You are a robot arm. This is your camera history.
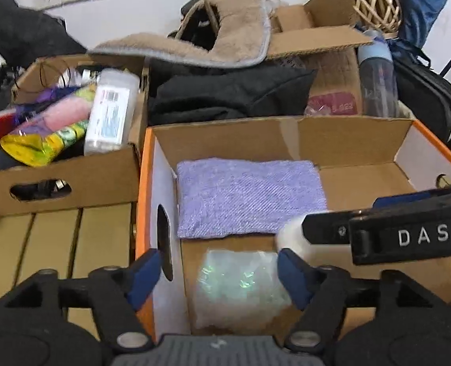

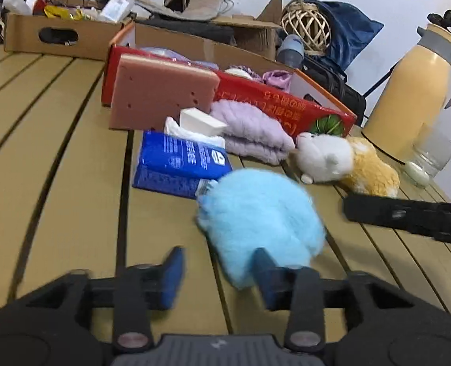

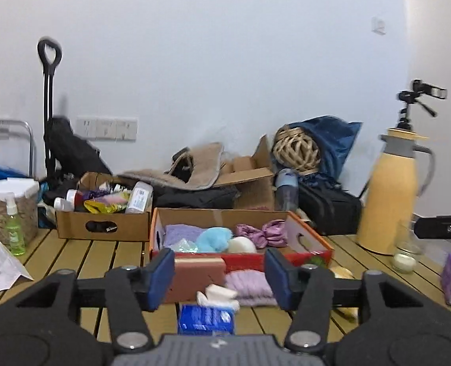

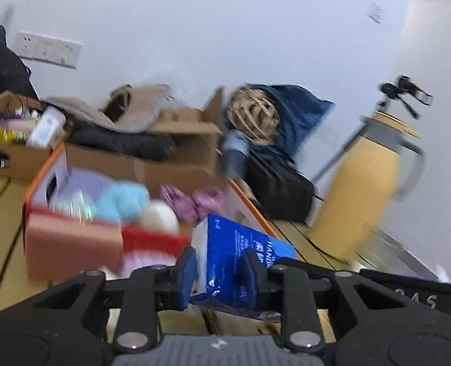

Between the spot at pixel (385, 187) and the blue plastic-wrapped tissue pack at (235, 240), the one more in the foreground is the blue plastic-wrapped tissue pack at (235, 240).
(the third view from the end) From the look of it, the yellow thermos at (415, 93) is 474 millimetres from the camera.
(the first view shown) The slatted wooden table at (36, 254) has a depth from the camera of 233 millimetres.
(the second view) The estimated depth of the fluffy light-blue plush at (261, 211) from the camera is 174 millimetres.
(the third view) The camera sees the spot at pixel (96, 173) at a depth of 842 millimetres.
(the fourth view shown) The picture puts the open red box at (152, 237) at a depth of 306 millimetres.
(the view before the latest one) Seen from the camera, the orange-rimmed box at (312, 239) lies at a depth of 579 millimetres.
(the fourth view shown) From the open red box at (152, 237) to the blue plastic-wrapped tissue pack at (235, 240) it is 168 millimetres.
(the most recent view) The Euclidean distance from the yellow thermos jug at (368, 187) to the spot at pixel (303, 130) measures 524 millimetres.
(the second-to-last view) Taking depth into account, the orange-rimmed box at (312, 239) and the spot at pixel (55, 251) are 524 millimetres apart.
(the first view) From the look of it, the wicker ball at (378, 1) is 584 millimetres from the camera.
